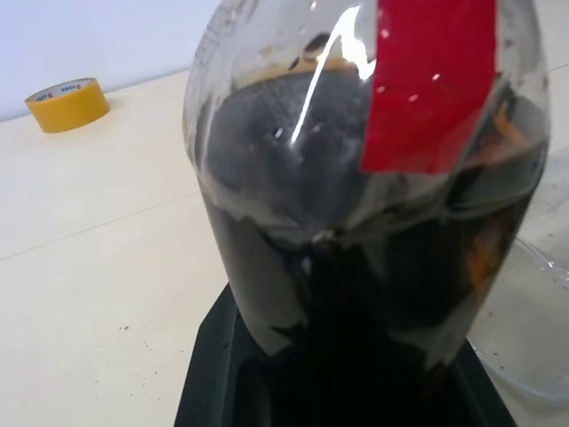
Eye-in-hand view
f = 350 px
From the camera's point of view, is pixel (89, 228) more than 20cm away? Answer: yep
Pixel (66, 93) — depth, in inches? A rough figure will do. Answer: Depth: 16in.
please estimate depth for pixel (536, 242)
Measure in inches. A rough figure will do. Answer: The depth is 7in.
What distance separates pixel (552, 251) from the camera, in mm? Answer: 173mm.
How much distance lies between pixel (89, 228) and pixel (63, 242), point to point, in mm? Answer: I'd say 19mm.
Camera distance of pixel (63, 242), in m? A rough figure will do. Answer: It's about 0.24m away.
